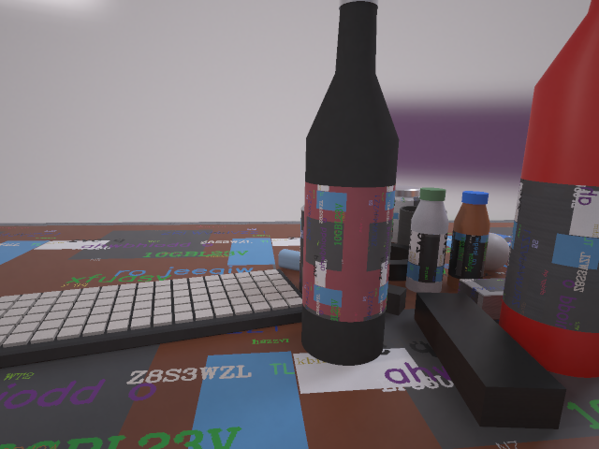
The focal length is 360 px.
From the viewpoint of this photo, the bottle near (469, 238) is 0.454 meters away.
The estimated depth of the point at (534, 97) from the camera is 0.304 meters.
The depth of the point at (337, 152) is 0.271 meters.
The range from the camera to the block near (395, 299) is 0.396 meters.
The distance between the camera and the point at (324, 196) comes out to 0.283 meters.
